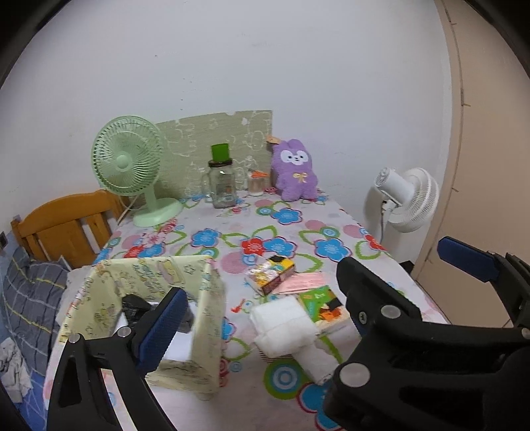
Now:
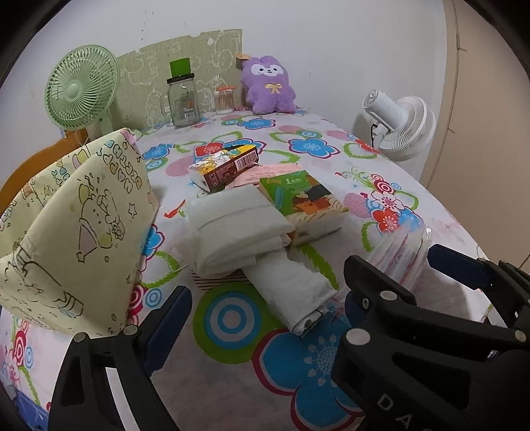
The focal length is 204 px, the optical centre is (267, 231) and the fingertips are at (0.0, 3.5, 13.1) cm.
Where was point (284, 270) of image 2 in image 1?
[314, 353]
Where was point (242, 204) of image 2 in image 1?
[290, 315]
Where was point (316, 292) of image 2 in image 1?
[330, 365]
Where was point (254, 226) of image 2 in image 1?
[298, 331]
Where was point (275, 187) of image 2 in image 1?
[308, 302]
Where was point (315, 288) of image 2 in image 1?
[329, 364]
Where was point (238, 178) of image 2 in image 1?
[281, 285]
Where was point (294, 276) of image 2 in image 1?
[319, 357]
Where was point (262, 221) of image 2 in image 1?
[302, 328]
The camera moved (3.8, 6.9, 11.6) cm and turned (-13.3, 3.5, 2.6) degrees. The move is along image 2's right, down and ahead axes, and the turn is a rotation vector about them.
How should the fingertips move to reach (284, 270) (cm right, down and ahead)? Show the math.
In image 1: (314, 353)
Lens distortion: too large to triangulate
Estimated depth ~ 12.8 cm
Right of the camera = (x - centre x) * depth / focal length = (284 - 267) * 12.8 / 204 = 1.1 cm
Down from the camera = (y - centre y) * depth / focal length = (270 - 231) * 12.8 / 204 = 2.4 cm
From the fingertips = (right, down, depth) - fingertips = (1.1, 2.4, 12.8) - (0.0, 3.5, 13.1) = (1.1, -1.1, -0.3) cm
Between the fingers? maybe
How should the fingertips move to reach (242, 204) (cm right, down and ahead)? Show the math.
In image 1: (290, 315)
Lens distortion: too large to triangulate
Estimated depth ~ 15.9 cm
Right of the camera = (x - centre x) * depth / focal length = (242 - 267) * 15.9 / 204 = -1.9 cm
Down from the camera = (y - centre y) * depth / focal length = (204 - 231) * 15.9 / 204 = -2.1 cm
From the fingertips = (right, down, depth) - fingertips = (-1.9, -2.1, 15.9) - (0.0, 3.5, 13.1) = (-1.9, -5.6, 2.8) cm
Between the fingers? no
